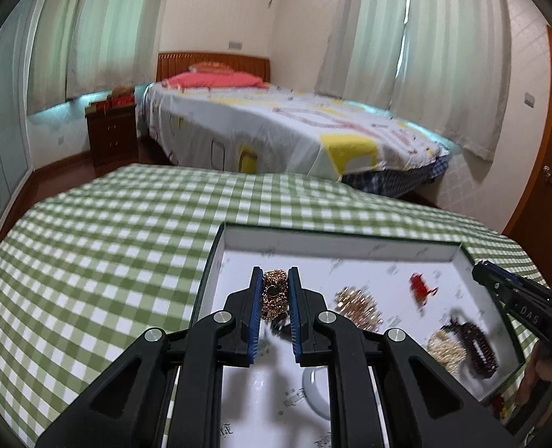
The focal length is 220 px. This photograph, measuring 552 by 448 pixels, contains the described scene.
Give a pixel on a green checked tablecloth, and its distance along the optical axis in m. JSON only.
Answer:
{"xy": [112, 239], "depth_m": 0.218}

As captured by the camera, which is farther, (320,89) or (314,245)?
(320,89)

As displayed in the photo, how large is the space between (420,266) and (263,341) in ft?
0.72

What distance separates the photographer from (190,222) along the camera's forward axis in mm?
265

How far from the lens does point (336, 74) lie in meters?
1.63

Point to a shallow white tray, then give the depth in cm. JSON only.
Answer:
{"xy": [348, 244], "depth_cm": 23.7}

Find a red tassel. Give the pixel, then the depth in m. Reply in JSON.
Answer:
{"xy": [421, 284], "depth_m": 0.206}

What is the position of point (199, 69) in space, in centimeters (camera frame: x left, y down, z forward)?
(70.2, -140.9, 160.5)

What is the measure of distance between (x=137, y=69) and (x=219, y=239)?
2.19 meters

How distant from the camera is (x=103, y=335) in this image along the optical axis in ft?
0.42

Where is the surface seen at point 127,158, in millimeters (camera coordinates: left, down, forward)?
(1293, -563, 1579)

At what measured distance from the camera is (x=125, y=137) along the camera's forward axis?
1475 millimetres

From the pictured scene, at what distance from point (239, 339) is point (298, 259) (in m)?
0.17

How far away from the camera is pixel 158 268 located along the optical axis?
20.0cm

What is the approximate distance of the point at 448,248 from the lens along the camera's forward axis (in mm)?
247

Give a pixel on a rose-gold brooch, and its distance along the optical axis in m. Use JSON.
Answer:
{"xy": [359, 306], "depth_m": 0.186}

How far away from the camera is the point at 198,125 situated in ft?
2.53

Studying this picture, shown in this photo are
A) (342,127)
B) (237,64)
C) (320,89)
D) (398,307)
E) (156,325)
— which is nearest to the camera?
(156,325)

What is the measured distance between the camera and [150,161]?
156.0 cm

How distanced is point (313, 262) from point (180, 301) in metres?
0.14

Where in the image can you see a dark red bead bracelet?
[476, 346]

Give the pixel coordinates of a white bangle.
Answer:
(317, 395)

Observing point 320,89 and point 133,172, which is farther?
point 320,89
